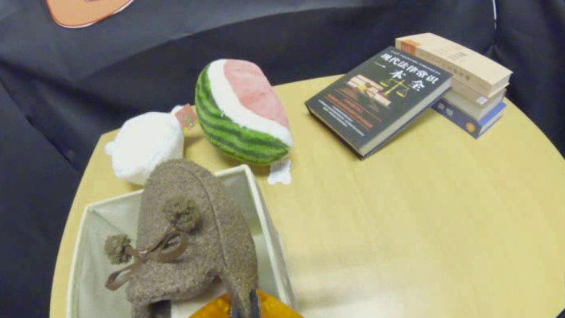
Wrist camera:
**What's the distance to the open white storage box near (88, 262) from the camera position, in cm? Digits only.**
17.8

**Looking at this photo, would you say the surface at (64, 171) is nearer to the camera than the plush watermelon slice near (240, 113)?**
no

**How far off is the white plush near (146, 146) from whoever took this picture, in cm? Digits only.**
37.5

